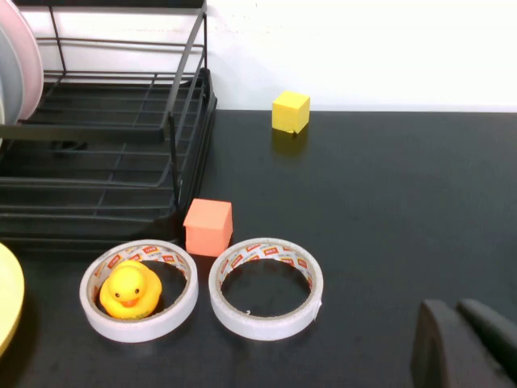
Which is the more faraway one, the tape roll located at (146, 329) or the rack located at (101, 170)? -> rack
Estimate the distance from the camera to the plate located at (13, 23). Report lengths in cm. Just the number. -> 48.6
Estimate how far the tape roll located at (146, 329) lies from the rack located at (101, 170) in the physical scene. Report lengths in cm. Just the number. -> 20.9
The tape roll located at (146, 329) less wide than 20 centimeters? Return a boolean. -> true
